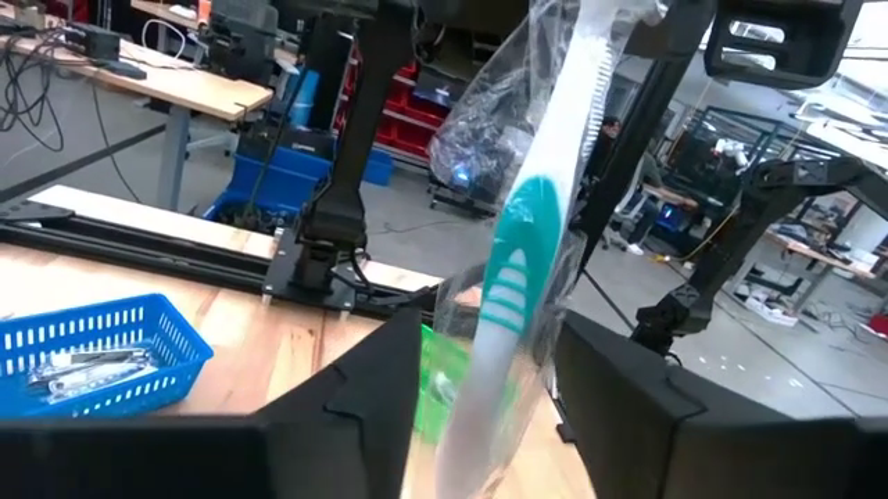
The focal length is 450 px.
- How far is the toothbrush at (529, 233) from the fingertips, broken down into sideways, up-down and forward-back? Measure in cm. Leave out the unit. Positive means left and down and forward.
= -0.5, -3.0, -1.6
